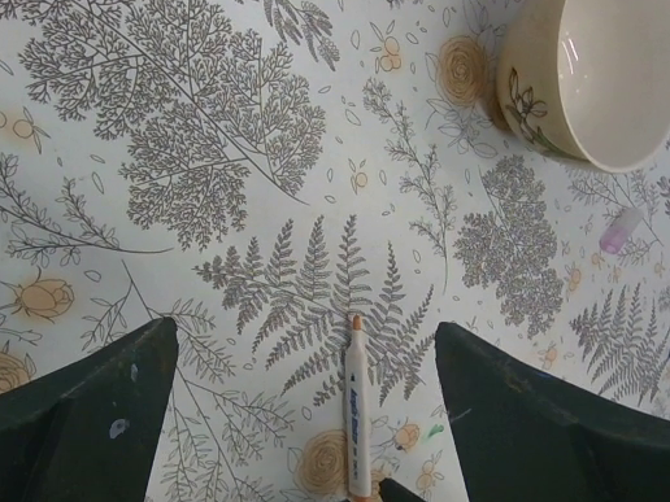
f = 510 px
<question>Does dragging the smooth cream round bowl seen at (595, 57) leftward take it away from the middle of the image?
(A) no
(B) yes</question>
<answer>(A)</answer>
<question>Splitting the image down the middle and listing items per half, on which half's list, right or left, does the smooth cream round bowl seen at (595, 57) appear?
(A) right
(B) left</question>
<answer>(A)</answer>
